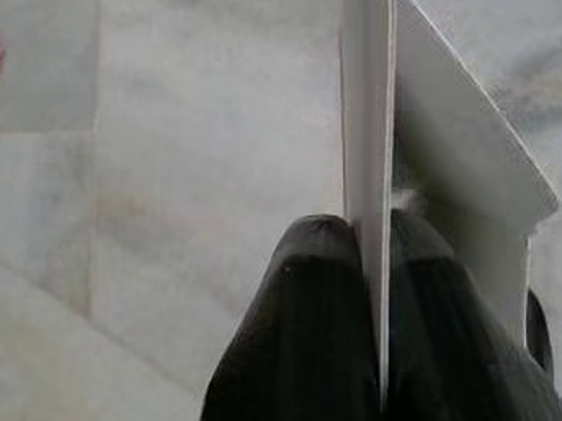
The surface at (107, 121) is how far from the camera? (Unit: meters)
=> 0.75 m
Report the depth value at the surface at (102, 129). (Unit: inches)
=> 30 in
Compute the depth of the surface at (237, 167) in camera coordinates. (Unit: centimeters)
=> 71 cm
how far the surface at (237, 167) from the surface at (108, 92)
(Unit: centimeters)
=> 18 cm
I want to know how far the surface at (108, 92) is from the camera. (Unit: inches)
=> 30 in
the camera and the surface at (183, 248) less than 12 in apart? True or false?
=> false
